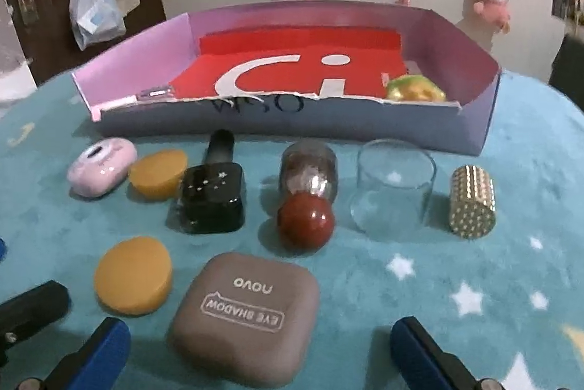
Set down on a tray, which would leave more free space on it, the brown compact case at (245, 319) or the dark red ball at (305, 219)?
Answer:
the dark red ball
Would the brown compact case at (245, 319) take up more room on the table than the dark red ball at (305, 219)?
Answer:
yes
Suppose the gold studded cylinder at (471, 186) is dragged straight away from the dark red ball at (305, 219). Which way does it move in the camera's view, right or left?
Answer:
right
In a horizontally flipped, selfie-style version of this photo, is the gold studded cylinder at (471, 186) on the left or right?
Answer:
left
